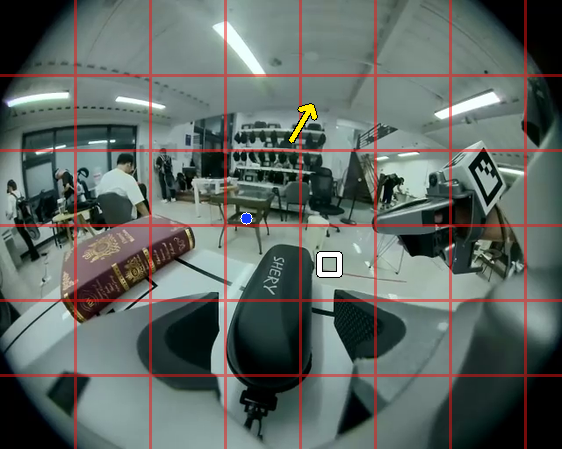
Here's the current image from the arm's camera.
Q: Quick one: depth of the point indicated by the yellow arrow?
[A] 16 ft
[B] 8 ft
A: B
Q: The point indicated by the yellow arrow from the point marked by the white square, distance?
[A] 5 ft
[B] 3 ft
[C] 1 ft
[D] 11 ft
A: D
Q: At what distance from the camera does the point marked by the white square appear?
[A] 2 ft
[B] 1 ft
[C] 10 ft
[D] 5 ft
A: D
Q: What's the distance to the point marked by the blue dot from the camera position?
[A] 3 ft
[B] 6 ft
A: B
